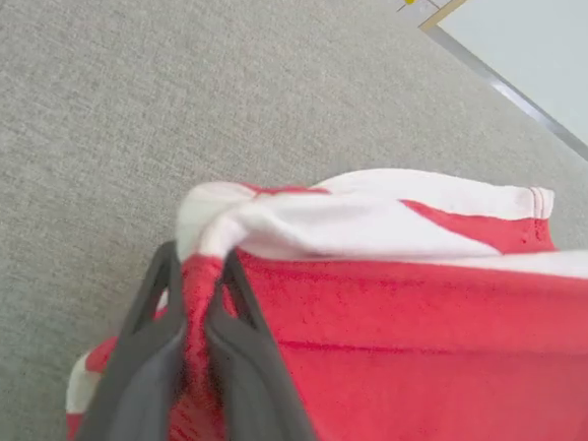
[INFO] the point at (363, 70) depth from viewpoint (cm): 29.0
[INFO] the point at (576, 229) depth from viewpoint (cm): 39.3
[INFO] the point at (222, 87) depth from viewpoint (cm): 20.8
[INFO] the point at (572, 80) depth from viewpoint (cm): 123.7
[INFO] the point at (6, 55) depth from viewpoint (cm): 14.8
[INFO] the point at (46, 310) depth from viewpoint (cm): 13.0
